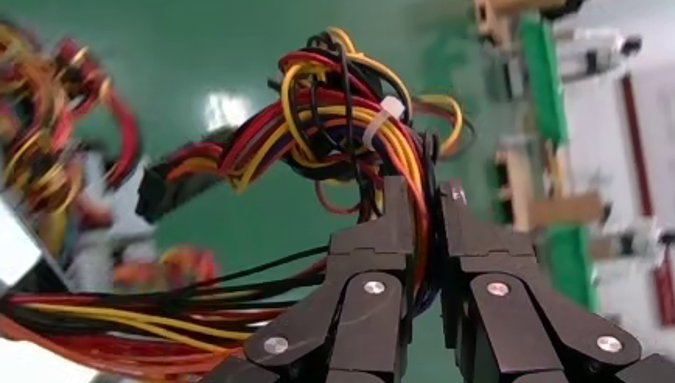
Prompt: Quick one: depth of the spot at pixel (501, 41)?
Response: approximately 5.54 m

Prompt: Estimate depth: the spot at pixel (482, 39).
Response: approximately 5.56 m

Prompt: How far apart are the spot at pixel (641, 192) and the spot at pixel (649, 313) in real space, point to point?
Response: approximately 1.11 m

